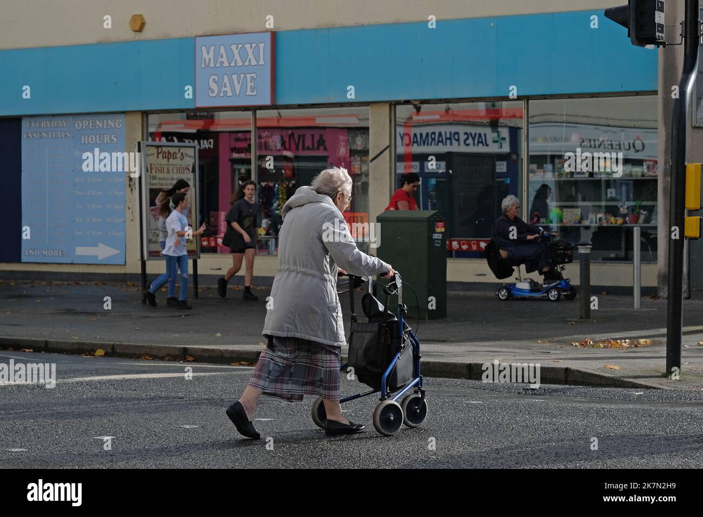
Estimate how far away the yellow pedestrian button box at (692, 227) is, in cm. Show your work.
Opposite edges: (693, 216), (693, 239)
Real size ≈ 20.3 cm
Apparent size = 239 − 216 = 23 px
Focal length ≈ 1120 px
Distance = focal length × real size / apparent size = 1120 × 20.3 / 23 = 988.5 cm
